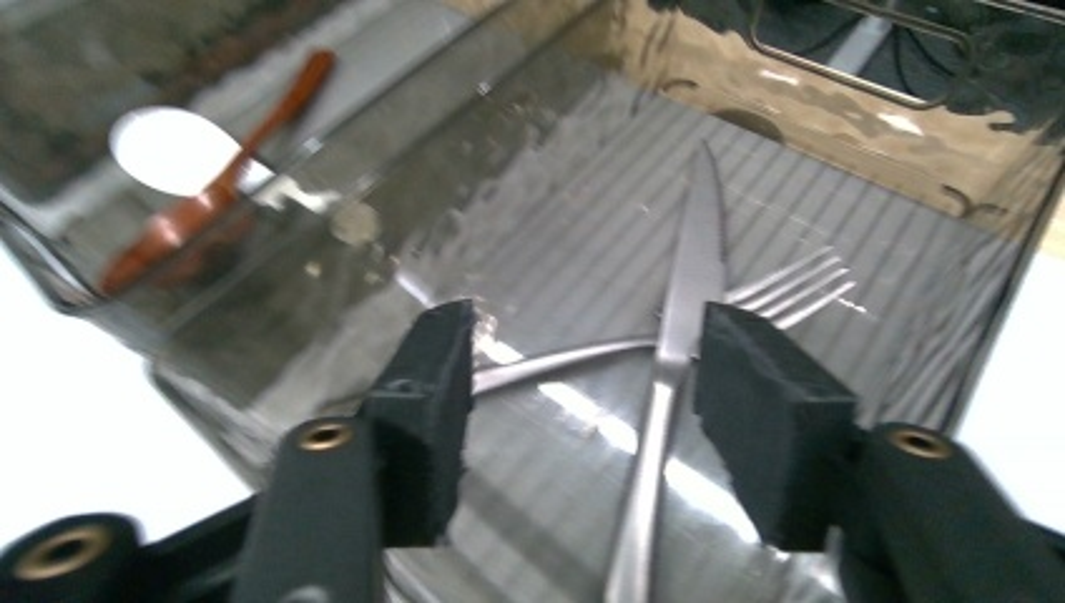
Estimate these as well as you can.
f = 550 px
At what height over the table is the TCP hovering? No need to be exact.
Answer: The tips are 9 cm up.
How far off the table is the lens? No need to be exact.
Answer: The camera is at 19 cm.
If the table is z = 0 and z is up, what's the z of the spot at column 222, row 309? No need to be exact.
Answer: It's 5 cm up.
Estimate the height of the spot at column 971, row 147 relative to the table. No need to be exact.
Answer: It's 2 cm up.
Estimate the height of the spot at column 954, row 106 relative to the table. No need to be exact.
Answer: Its height is 3 cm.
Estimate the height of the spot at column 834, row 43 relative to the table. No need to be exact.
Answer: Its height is 4 cm.
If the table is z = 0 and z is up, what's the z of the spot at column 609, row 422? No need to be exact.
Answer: Its height is 0 cm.
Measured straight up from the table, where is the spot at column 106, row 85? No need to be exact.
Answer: It's 3 cm up.
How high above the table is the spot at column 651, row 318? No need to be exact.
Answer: It's 0 cm up.
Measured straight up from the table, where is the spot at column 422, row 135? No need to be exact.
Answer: Its height is 5 cm.
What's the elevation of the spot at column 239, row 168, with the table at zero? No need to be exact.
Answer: It's 2 cm up.
